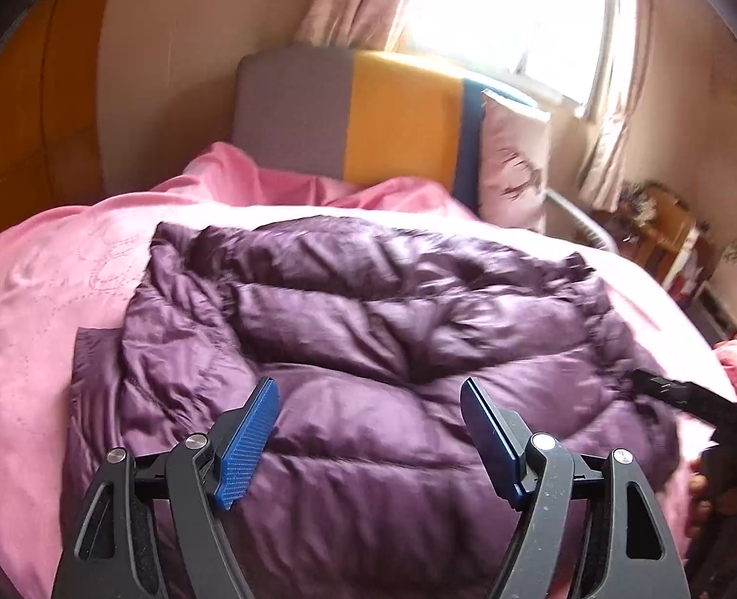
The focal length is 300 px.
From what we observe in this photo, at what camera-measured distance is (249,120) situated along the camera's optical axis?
0.794 m

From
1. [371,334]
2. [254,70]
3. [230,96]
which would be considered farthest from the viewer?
[230,96]

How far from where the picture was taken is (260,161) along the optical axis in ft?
2.808

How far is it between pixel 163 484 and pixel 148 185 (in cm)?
149.4

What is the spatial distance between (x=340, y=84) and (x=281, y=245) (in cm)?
86.0

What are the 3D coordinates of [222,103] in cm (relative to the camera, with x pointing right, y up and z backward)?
(-58.1, 78.3, -92.3)

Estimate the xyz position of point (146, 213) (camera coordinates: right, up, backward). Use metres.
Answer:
(-0.339, 0.133, -0.360)

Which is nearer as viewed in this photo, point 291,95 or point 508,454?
point 508,454

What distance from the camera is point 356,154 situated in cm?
90.0

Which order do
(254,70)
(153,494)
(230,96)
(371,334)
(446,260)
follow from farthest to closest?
(230,96) → (254,70) → (446,260) → (371,334) → (153,494)

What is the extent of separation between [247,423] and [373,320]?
124 mm

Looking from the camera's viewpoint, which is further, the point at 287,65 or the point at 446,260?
the point at 287,65

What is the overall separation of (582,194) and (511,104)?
86.6 cm

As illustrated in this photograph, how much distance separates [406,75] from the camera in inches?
31.64

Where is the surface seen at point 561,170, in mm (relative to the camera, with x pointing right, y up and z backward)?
(1057, 715, -1317)

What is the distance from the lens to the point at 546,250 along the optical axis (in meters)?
0.440

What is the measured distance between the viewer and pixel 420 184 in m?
0.901

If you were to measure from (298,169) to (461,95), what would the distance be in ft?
2.054

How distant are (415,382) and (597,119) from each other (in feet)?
6.434

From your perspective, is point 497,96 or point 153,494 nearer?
point 153,494

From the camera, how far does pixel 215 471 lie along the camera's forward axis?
0.206 ft

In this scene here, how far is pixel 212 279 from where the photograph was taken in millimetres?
203

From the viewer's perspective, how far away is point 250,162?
2.596ft
